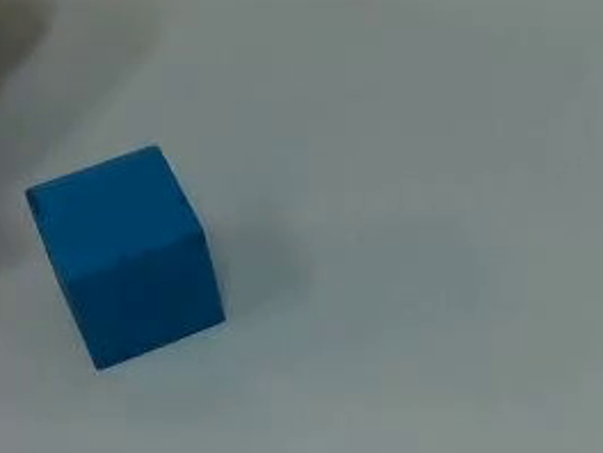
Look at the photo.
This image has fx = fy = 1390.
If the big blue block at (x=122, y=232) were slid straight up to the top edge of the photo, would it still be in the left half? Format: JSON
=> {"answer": "yes"}
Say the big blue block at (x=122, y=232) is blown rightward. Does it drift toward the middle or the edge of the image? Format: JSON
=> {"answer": "the middle"}
